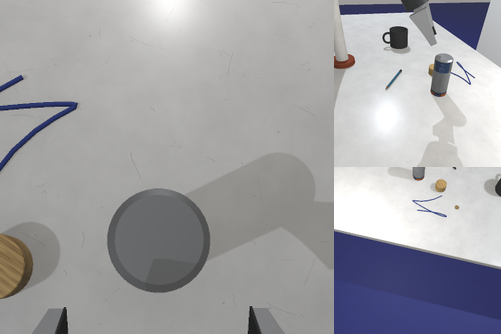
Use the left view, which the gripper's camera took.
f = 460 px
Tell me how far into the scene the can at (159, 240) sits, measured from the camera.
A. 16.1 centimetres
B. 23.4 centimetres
B. 23.4 centimetres
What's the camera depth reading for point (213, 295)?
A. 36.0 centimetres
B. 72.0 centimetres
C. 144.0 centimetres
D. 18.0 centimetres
A. 36.0 centimetres
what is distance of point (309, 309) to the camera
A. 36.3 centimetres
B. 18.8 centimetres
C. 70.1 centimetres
A. 36.3 centimetres
